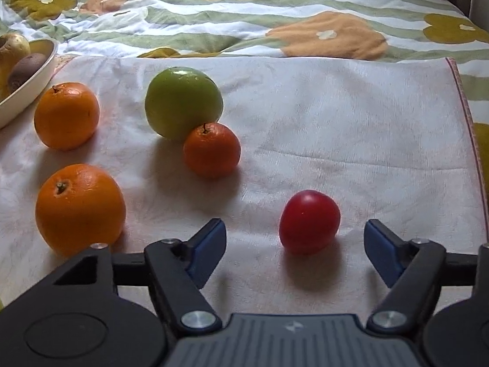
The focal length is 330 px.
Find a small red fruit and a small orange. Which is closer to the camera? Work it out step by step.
Small red fruit: pixel (309, 223), depth ~ 15.7 cm
Small orange: pixel (211, 150), depth ~ 19.2 cm
Comparison: 15.7 < 19.2
Closer: small red fruit
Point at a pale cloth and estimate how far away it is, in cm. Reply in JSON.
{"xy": [332, 124], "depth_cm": 24.0}
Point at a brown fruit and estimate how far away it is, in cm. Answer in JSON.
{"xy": [29, 67], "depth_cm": 27.0}
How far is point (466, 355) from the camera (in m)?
0.04
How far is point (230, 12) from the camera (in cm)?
86.4
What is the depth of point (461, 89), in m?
0.26
